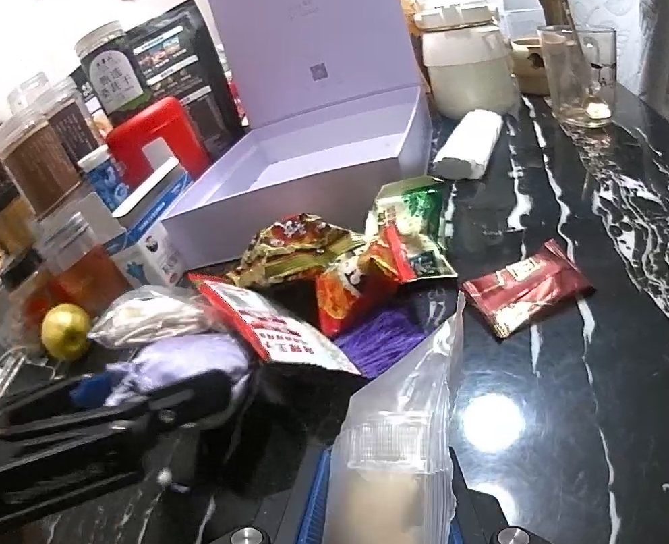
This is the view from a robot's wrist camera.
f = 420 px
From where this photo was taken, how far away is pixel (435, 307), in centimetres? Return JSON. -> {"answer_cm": 22.9}
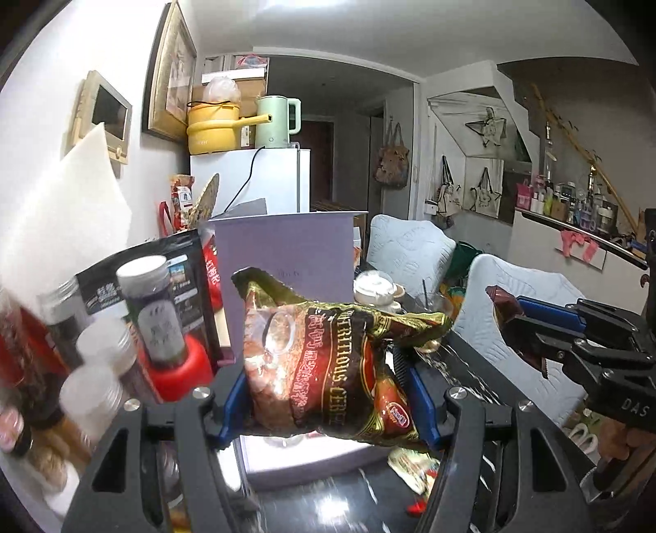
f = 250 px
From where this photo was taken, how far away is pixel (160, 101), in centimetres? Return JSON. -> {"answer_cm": 47.3}
